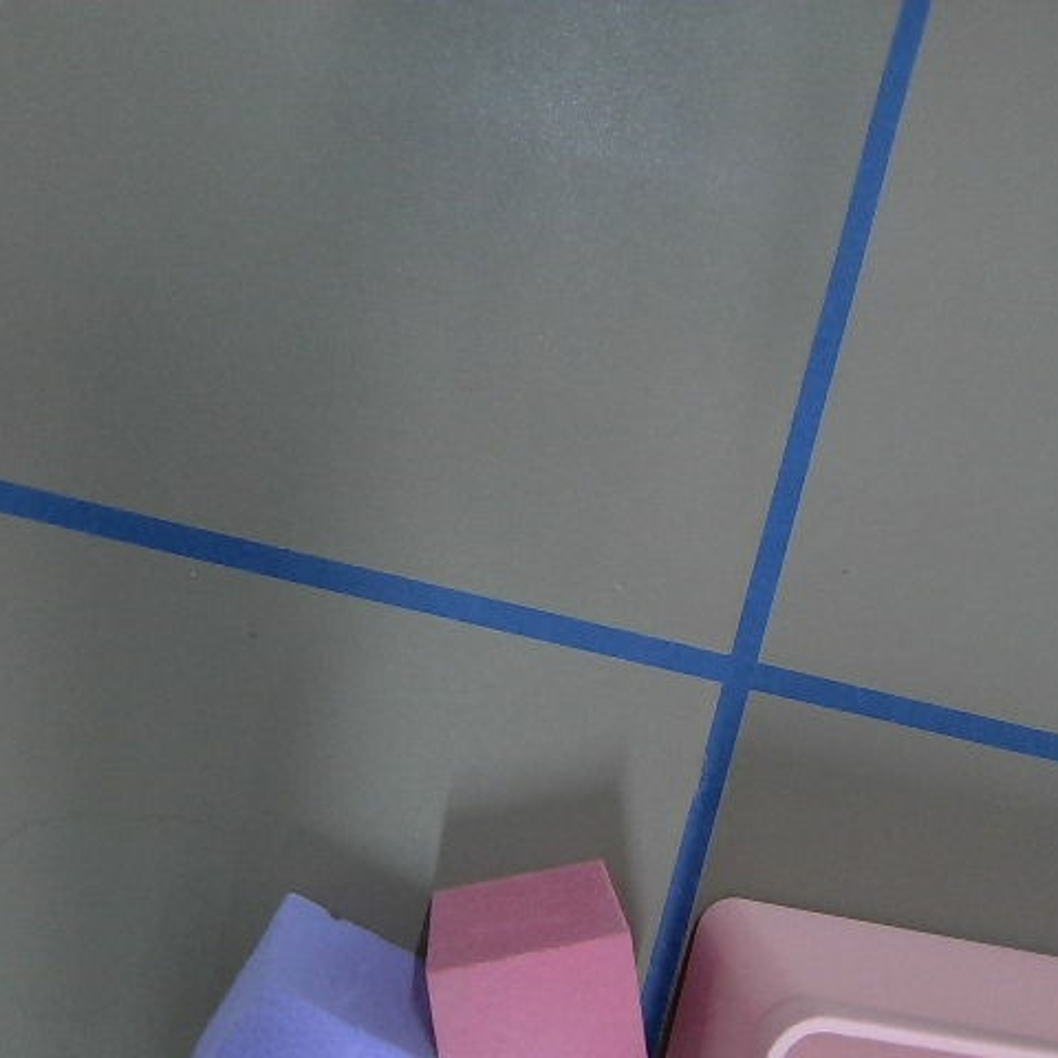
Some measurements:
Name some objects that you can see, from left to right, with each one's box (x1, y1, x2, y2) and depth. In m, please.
- purple cube: [194, 895, 436, 1058], 0.293 m
- pink cube: [425, 862, 646, 1058], 0.291 m

